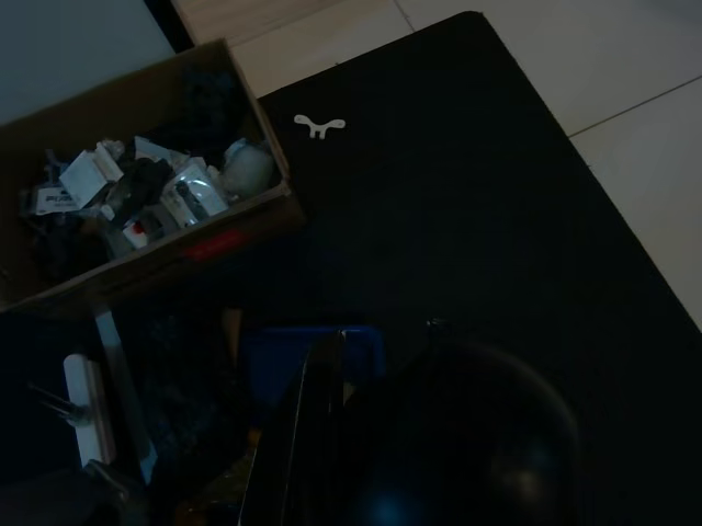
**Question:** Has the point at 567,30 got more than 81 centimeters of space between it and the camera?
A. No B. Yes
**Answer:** B

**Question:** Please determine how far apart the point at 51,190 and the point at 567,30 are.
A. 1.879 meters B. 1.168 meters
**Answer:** B

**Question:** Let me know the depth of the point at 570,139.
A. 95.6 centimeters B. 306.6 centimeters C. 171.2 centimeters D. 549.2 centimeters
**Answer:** A

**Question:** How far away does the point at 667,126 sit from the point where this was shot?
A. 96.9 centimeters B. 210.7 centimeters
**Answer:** A

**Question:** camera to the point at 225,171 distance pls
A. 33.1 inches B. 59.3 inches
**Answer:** A

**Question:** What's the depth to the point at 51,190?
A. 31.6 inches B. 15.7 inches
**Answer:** A

